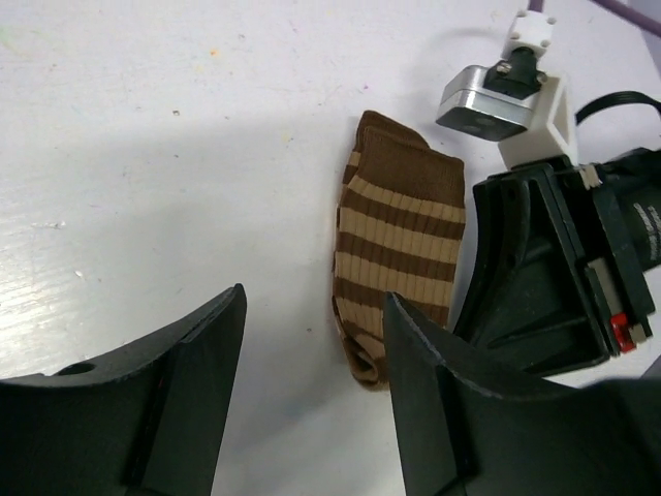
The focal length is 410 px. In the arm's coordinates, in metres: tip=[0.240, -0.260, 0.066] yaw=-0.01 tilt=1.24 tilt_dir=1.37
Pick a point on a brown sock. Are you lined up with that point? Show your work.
Brown sock: at (400, 209)
Spot straight below the gripper: (261, 317)
Offset right in the image ≈ 0.067 m
Offset up in the image ≈ 0.062 m
Image right, in the arm's axes = (cos(yaw), sin(yaw)) = (cos(-0.01), sin(-0.01)) = (1.000, -0.010)
Image up, in the arm's axes = (-sin(yaw), cos(yaw)) = (0.010, 1.000)
Move = offset right × image right + offset up × image up = 0.067 × (1.000, -0.010) + 0.062 × (0.010, 1.000) = (0.068, 0.061) m
Goal = tip + move = (0.240, -0.260) + (0.068, 0.061) = (0.308, -0.199) m
Distance to move = √(0.068² + 0.061²) = 0.091 m
Lined up (within 0.02 m)? 0.091 ≥ 0.02, so no
